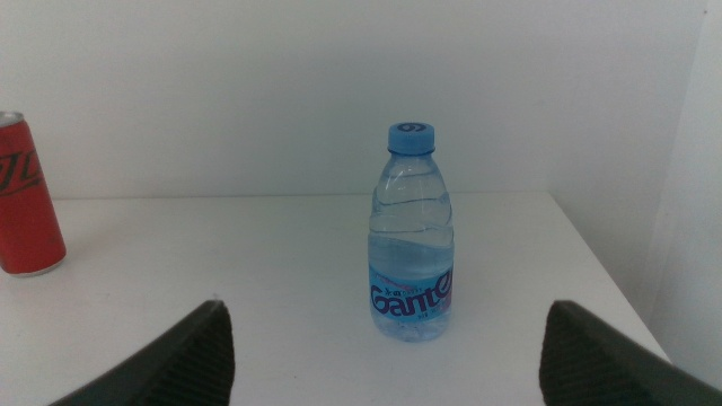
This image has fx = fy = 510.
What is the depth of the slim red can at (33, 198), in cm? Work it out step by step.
True span ≈ 12.5 cm
Edge pixels: (33, 141), (33, 272)
Span in pixels = 272 - 141 = 131 px
Depth = focal length · true span / span in pixels = 510 · 12.5 / 131 = 48.7 cm
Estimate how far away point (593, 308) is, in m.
0.427
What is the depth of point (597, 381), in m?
0.094
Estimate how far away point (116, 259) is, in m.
0.519
